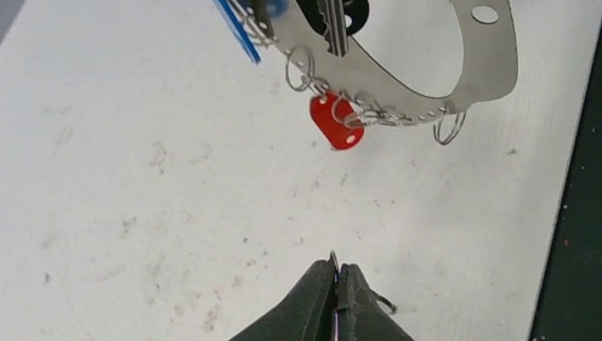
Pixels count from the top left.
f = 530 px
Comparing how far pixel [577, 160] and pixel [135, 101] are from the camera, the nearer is pixel [577, 160].
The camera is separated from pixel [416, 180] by 374 mm.
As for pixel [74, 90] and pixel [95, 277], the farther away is pixel [74, 90].
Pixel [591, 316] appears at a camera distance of 283 mm.
